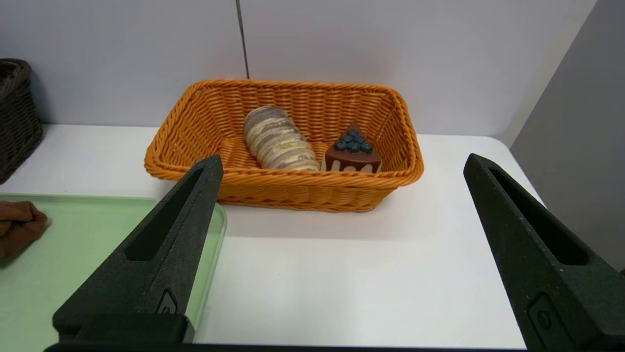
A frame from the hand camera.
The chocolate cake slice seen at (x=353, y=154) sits 38.4 centimetres from the camera.
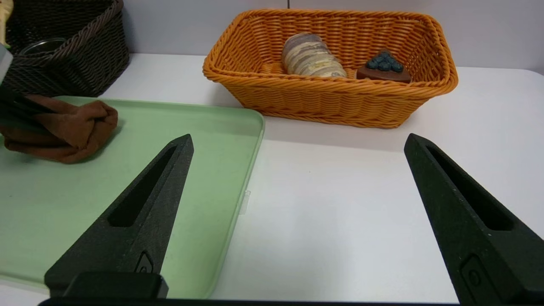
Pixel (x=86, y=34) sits 40.9 centimetres from the camera.
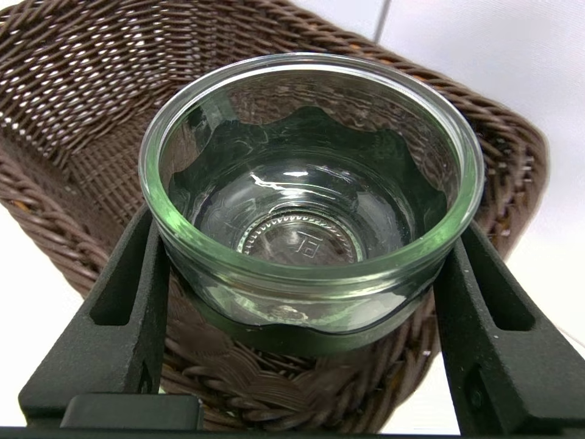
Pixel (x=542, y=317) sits 8.3 centimetres from the camera.
